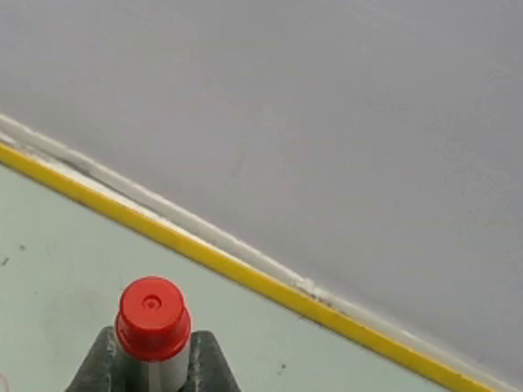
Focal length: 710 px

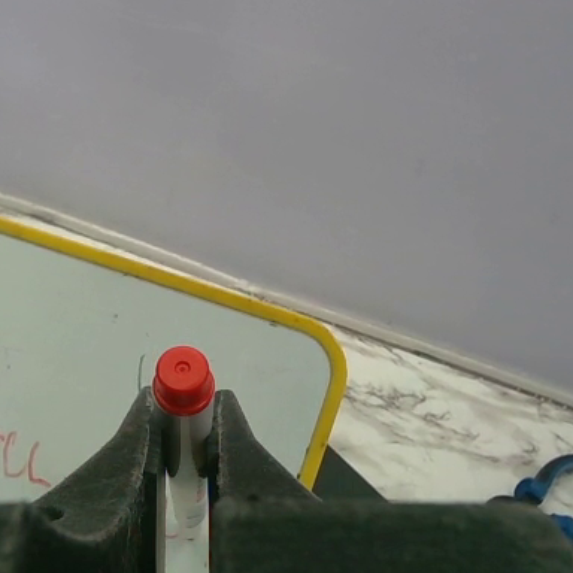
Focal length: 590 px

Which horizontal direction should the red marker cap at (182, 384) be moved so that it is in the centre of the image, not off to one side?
Right.
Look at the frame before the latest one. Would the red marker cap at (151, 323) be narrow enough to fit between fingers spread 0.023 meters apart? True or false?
True.
